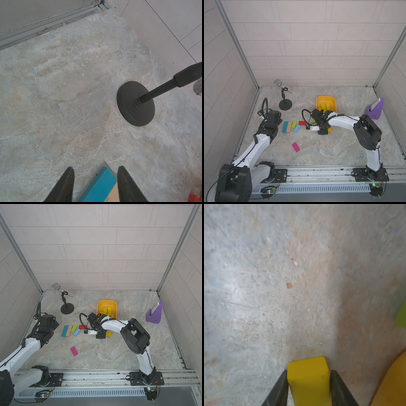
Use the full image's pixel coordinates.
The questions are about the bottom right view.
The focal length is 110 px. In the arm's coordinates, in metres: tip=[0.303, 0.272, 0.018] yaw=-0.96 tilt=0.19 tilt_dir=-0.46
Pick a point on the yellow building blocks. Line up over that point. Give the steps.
Yellow building blocks: at (308, 382)
Spot straight below the gripper: (310, 375)
Gap right in the picture ~ -0.004 m
Gap up in the picture ~ 0.009 m, after correcting for the viewing angle (in raw pixels, the point is below the landing spot)
Picture right, in the arm's axes = (cos(yaw), sin(yaw)) = (cos(-0.96), sin(-0.96)) = (0.574, -0.819)
Picture up, in the arm's axes = (-sin(yaw), cos(yaw)) = (0.819, 0.574)
Move = gap right * picture right + gap up * picture up = -0.004 * (0.574, -0.819) + 0.009 * (0.819, 0.574) = (0.005, 0.008) m
Goal = tip + move = (0.303, 0.272) + (0.005, 0.008) = (0.308, 0.280) m
Length of the move = sqrt(0.005**2 + 0.008**2) = 0.009 m
Lined up to begin with (within 0.02 m)? 0.009 < 0.02, so yes
